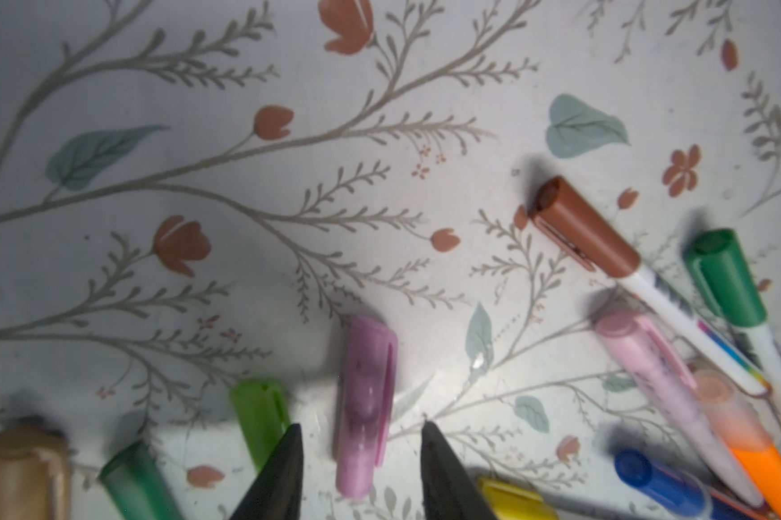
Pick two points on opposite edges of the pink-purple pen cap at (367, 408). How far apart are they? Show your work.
True span ≈ 1.9 cm
Endpoints: (338, 405), (391, 412)
Span in the image = sqrt((391 - 338)^2 + (412 - 405)^2) = 53 px
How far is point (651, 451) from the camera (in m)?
0.14
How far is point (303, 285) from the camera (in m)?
0.10
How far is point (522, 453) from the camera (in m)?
0.12
